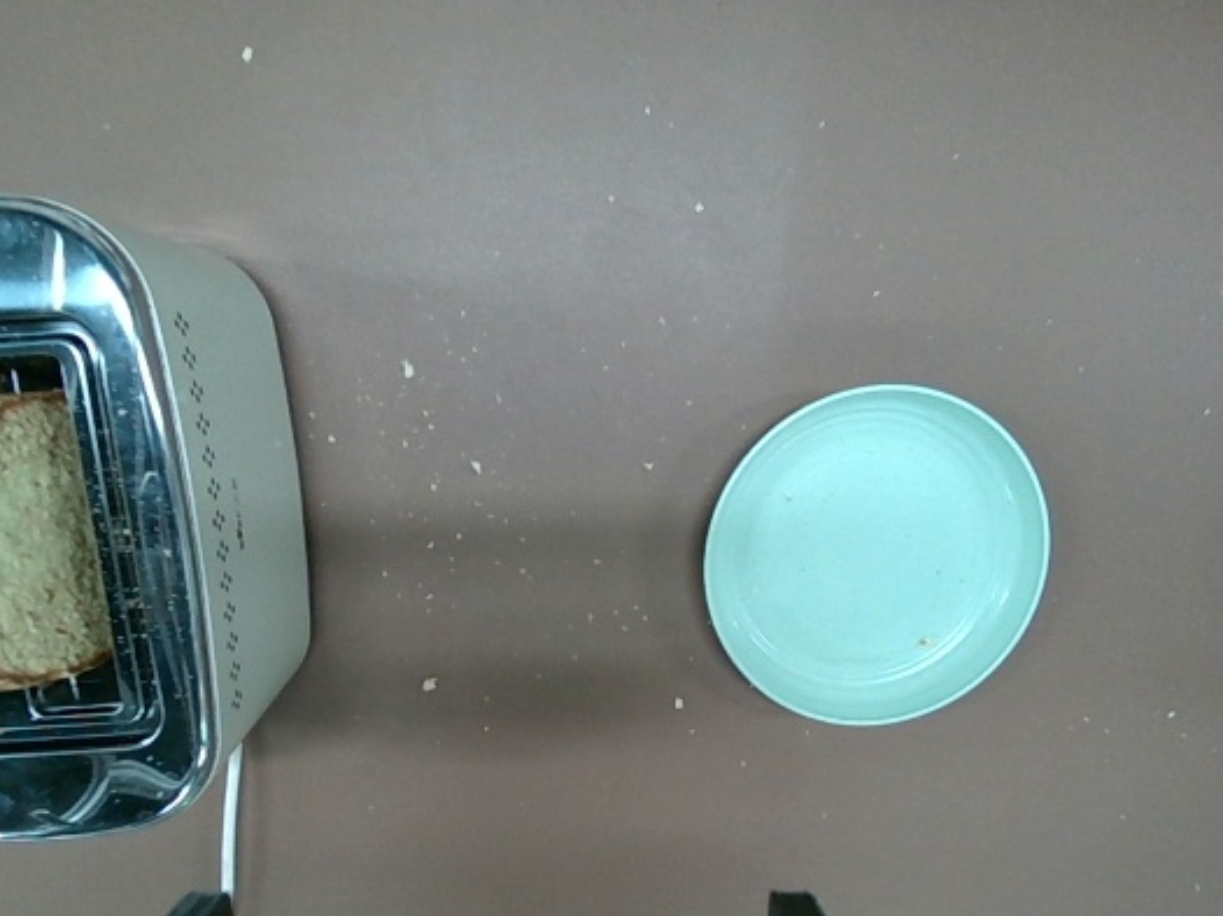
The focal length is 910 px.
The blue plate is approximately 19.9 cm in width.
